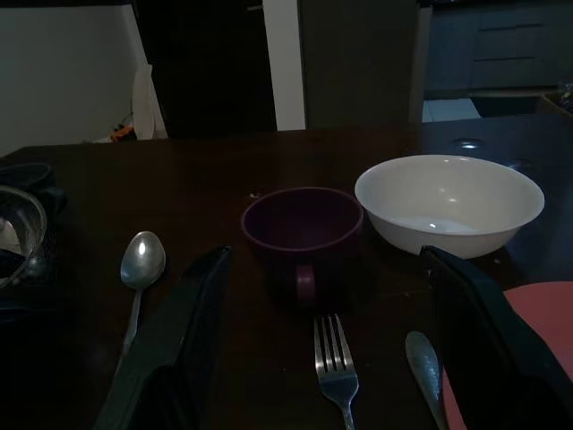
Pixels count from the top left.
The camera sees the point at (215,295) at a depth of 9.0 cm.
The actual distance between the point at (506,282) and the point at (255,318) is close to 20.2 cm.
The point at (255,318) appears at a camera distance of 28.5 cm.
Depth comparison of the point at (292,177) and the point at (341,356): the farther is the point at (292,177).
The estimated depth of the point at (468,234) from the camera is 26.9 cm.
